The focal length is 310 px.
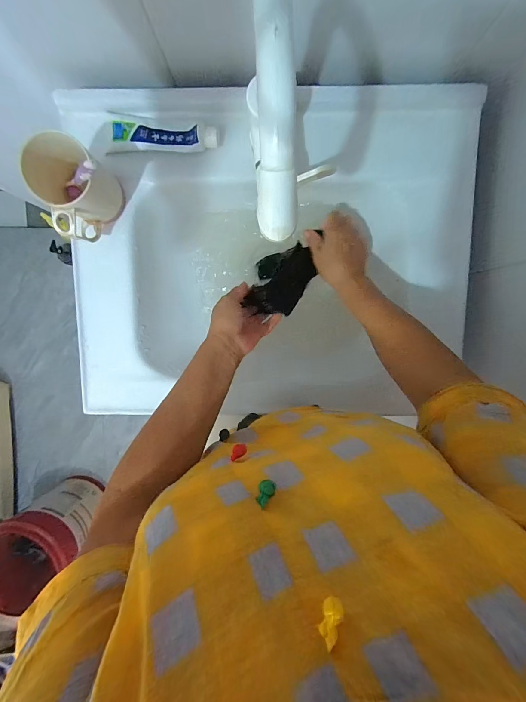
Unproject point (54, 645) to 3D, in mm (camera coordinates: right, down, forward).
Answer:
(-122, 172, 181)

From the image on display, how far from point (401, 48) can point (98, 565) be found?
0.659m

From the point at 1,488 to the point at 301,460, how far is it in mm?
1476

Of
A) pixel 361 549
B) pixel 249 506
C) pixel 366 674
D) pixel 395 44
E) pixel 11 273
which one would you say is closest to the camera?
pixel 366 674

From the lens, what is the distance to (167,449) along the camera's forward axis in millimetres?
318

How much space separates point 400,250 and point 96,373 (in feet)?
1.697

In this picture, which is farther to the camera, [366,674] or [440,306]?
[440,306]

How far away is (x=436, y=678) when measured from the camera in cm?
13.3

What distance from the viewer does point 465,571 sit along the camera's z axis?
0.162m

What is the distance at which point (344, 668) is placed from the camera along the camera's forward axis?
14.1cm

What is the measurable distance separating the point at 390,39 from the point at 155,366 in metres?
0.568

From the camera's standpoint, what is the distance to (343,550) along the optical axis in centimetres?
18.7

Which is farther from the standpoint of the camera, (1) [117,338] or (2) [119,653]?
(1) [117,338]

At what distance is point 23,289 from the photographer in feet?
4.104

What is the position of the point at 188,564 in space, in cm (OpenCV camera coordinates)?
(-4.6, 13.1, 19.0)

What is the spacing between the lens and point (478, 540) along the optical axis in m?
0.171

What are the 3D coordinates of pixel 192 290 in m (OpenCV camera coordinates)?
(-0.128, -0.110, 0.560)

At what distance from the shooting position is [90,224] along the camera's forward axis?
1.476 ft

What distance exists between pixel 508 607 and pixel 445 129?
529 mm

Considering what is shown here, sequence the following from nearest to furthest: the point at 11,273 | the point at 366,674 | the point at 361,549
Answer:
the point at 366,674, the point at 361,549, the point at 11,273

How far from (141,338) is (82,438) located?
1158 mm

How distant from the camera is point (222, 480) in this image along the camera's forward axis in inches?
10.16

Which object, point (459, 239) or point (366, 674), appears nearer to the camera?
point (366, 674)
